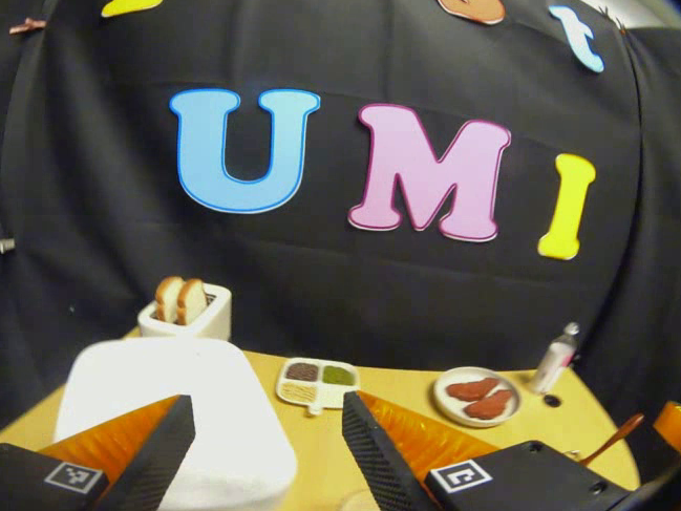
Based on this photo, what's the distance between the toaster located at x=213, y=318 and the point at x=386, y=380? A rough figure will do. about 0.40 metres
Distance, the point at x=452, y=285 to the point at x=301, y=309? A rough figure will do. about 0.35 metres
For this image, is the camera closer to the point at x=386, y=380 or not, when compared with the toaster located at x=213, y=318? nope
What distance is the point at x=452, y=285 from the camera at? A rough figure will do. about 0.73 metres
